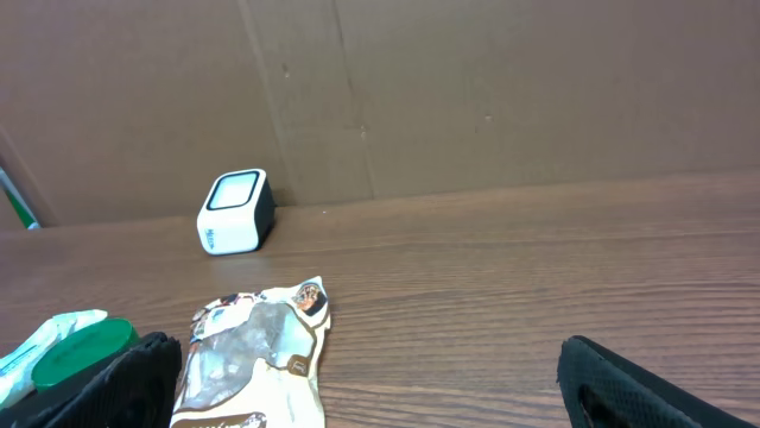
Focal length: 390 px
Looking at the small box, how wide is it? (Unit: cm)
11.6
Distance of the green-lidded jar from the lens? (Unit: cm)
29.3
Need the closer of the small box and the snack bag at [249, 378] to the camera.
snack bag
